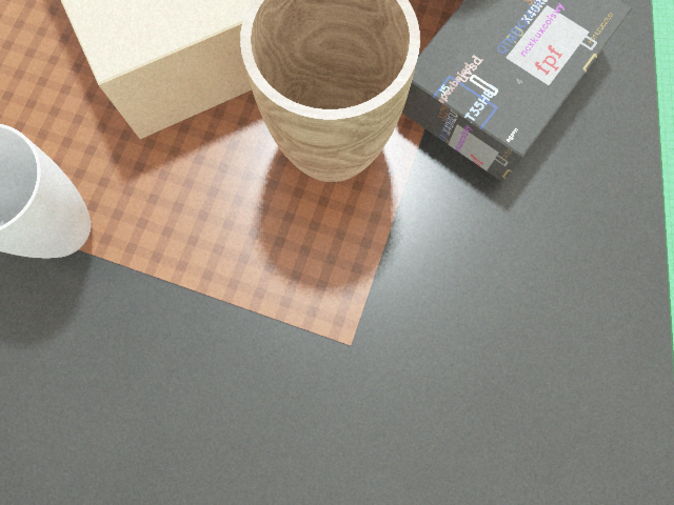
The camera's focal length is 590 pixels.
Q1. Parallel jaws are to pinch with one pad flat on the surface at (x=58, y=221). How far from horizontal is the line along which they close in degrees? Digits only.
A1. 3

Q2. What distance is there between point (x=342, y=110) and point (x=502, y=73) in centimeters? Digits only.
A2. 10.8

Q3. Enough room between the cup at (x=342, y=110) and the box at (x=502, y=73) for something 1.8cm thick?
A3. no

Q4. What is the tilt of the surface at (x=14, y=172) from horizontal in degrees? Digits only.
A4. 83

